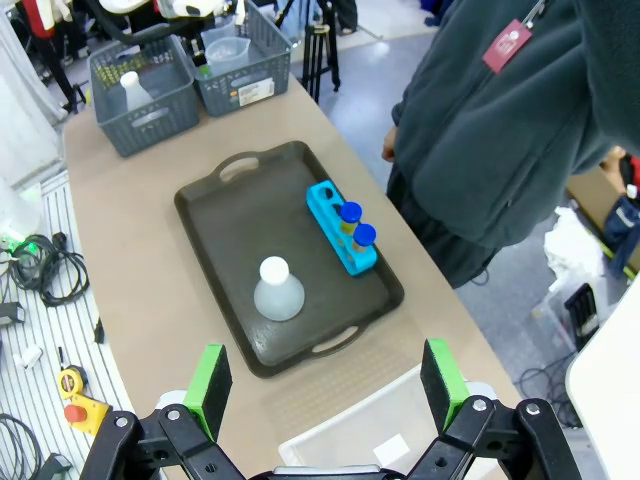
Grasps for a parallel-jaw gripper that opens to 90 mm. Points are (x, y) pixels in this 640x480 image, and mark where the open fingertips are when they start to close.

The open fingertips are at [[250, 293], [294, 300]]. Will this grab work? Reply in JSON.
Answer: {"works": false, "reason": "slips"}

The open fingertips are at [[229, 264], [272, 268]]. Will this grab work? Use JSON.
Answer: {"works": false, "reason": "finger_hits_object"}

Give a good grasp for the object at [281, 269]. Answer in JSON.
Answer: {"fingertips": [[255, 280], [295, 272]]}

